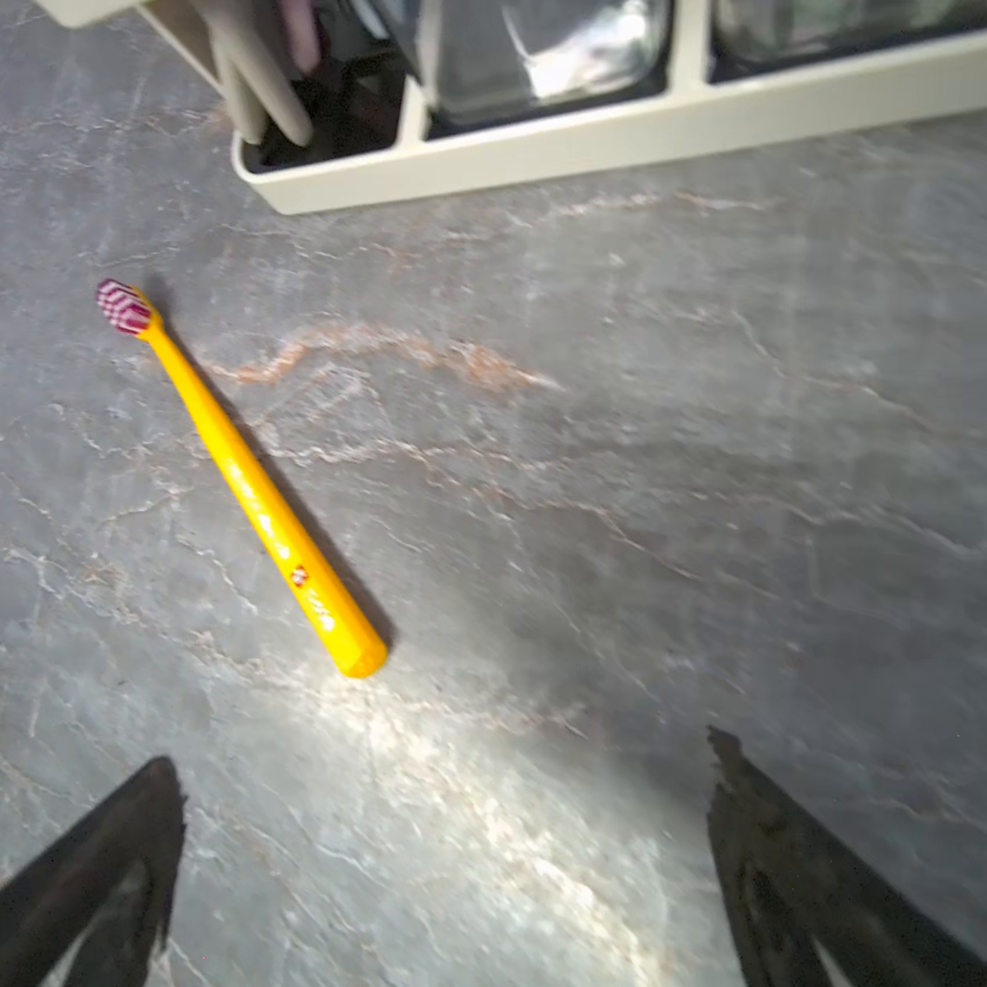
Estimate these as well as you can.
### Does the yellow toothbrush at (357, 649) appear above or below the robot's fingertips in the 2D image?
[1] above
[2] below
1

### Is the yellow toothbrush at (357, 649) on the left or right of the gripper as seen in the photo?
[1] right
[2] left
2

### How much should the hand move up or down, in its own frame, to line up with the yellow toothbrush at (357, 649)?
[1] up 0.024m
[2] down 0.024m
2

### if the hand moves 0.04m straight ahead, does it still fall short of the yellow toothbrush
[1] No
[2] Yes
2

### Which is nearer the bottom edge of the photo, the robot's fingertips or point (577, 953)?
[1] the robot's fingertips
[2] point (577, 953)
2

